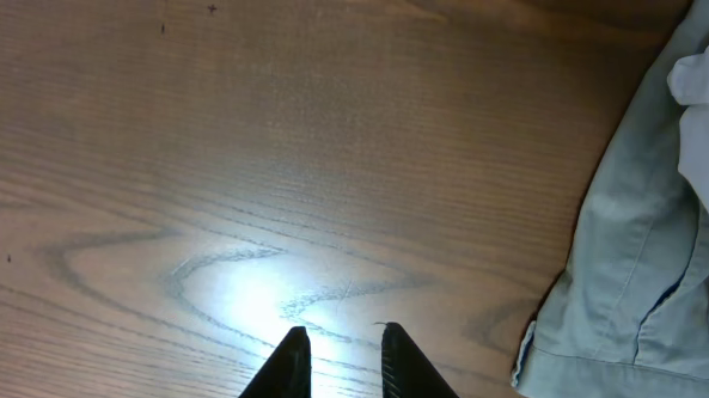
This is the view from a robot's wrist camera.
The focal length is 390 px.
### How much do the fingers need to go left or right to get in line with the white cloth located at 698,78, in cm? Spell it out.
Twenty-two centimetres right

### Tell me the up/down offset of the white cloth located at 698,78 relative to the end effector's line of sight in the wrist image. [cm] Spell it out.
Five centimetres up

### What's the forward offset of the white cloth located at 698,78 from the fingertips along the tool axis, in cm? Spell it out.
Nineteen centimetres

